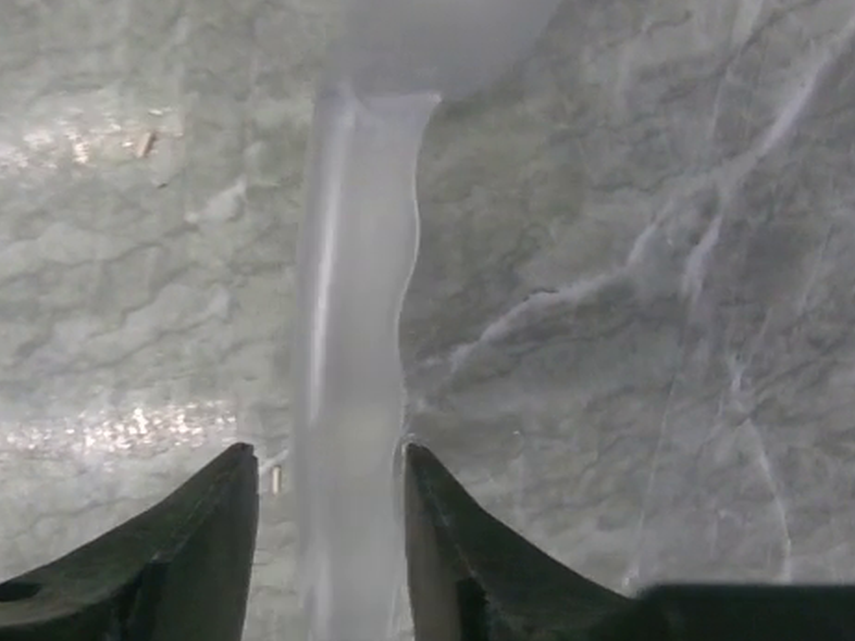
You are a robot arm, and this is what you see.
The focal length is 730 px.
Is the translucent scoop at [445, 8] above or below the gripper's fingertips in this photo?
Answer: Above.
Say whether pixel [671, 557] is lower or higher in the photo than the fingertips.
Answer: Lower.
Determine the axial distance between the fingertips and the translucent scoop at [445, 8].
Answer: Roughly 9.5 centimetres.
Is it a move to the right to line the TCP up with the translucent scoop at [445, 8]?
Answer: Yes
